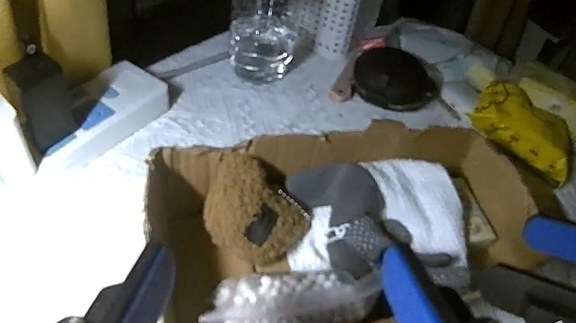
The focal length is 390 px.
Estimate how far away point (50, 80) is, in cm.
24.2
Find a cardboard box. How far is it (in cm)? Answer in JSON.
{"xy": [180, 176], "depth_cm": 24.7}
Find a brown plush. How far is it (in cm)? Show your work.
Location: (254, 222)
Endpoints: (212, 241), (272, 188)
Size in the image = √((272 − 212)² + (241 − 188)²) = 80 px
True size ≈ 5.0 cm
Distance = focal length × true size / size in the image = 390 × 5.0 / 80 = 24.4 cm
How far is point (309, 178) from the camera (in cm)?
26.7
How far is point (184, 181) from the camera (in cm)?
25.1
